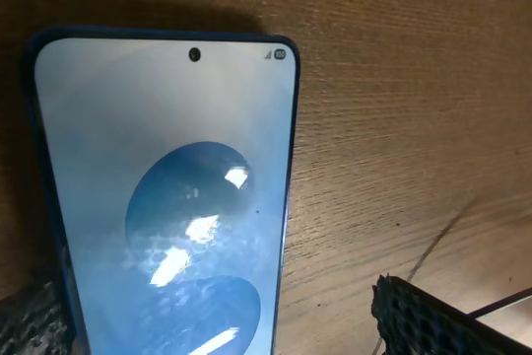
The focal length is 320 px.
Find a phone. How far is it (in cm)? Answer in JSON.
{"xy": [164, 105], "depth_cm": 7.7}
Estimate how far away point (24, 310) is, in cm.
7.1
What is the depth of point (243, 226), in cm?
10.2
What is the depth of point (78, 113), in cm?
6.9
